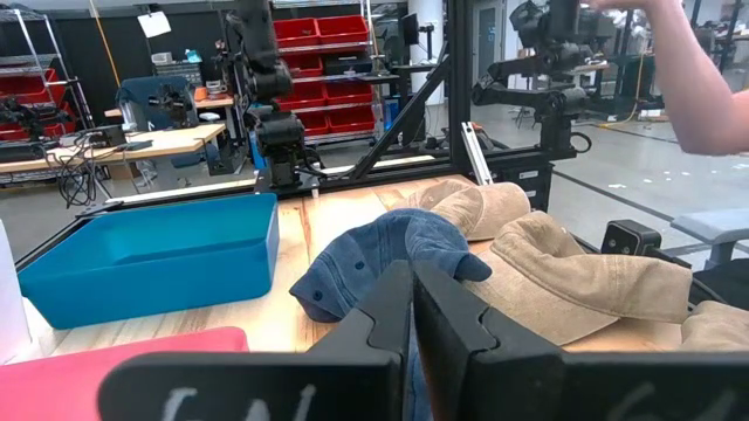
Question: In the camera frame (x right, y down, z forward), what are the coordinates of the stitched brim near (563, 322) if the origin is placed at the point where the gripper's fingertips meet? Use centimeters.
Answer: (15.2, 7.5, 21.9)

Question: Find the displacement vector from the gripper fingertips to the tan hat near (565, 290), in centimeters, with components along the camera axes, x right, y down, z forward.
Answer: (15.8, 4.9, 22.6)

